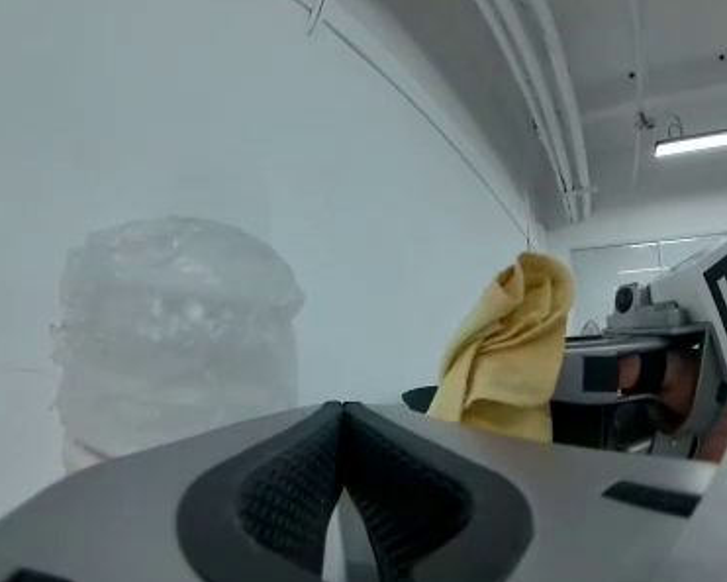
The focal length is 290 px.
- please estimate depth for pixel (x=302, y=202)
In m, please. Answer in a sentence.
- From where the picture was taken, pixel (x=302, y=202) is about 0.588 meters away.
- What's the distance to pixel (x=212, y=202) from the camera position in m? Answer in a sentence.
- From the viewpoint of this photo, pixel (x=212, y=202) is 0.440 meters away.
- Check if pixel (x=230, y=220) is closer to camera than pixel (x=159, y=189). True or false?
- False.
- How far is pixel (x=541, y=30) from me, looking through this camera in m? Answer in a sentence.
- In this image, the depth of pixel (x=541, y=30) is roughly 0.998 meters.
